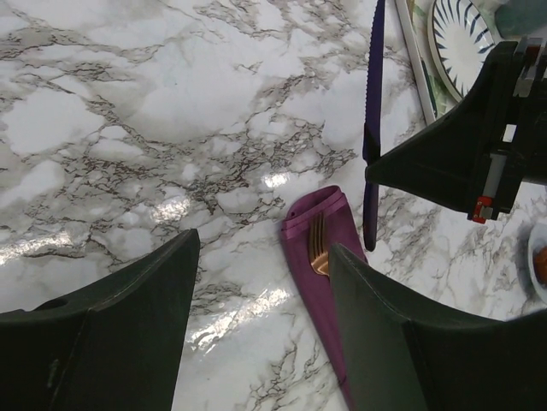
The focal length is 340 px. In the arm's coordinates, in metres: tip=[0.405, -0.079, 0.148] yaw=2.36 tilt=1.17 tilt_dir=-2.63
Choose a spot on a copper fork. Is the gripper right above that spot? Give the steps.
Copper fork: pixel (318, 250)
Where the gripper would land: (175, 264)
Offset right in the image ≈ 0.132 m
Offset up in the image ≈ 0.016 m
Image right, in the arm's axes = (cos(yaw), sin(yaw)) = (cos(2.36), sin(2.36)) = (-0.710, 0.704)
Image up, in the arm's axes = (-sin(yaw), cos(yaw)) = (-0.704, -0.710)
Move = offset right · image right + offset up · image up = 0.132 · (-0.710, 0.704) + 0.016 · (-0.704, -0.710) = (-0.105, 0.082) m
New position = tip + move = (0.405, -0.079) + (-0.105, 0.082) = (0.300, 0.003) m
Length of the move = √((-0.105)² + 0.082²) = 0.133 m
Lined up (within 0.02 m)? 0.133 ≥ 0.02, so no
